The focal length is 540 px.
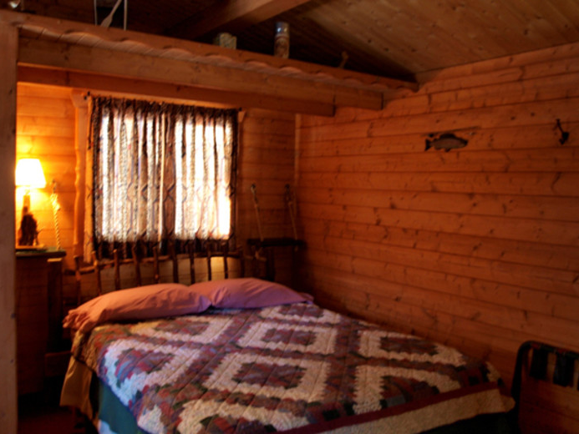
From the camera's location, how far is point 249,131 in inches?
200

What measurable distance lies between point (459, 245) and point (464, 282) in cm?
26

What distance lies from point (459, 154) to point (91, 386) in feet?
9.35

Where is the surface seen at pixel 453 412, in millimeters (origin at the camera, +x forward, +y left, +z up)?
(2662, -805, -964)

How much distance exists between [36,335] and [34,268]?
496 millimetres

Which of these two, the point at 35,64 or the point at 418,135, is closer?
the point at 35,64

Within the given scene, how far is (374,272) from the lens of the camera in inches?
178

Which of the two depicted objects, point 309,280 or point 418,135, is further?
point 309,280

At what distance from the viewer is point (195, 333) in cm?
345

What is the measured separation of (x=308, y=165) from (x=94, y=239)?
213cm

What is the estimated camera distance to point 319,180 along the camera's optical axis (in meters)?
5.17

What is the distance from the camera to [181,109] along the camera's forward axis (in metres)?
4.58

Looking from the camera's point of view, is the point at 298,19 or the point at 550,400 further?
the point at 298,19

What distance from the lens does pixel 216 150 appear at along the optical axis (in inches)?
188

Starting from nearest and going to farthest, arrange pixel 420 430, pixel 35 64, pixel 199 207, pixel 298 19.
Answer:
pixel 420 430
pixel 35 64
pixel 298 19
pixel 199 207

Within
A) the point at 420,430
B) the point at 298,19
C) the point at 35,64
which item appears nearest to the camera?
the point at 420,430

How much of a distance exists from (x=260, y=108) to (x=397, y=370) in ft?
9.24

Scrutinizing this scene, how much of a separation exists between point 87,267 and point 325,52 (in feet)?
8.19

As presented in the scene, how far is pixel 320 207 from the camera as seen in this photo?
5.16m

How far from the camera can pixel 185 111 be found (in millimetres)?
4592

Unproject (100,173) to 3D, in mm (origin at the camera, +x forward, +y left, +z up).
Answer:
(4194, 1448, 337)

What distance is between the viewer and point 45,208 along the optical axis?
4.10 meters

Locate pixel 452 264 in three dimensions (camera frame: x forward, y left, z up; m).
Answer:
(3.85, -1.16, -0.34)
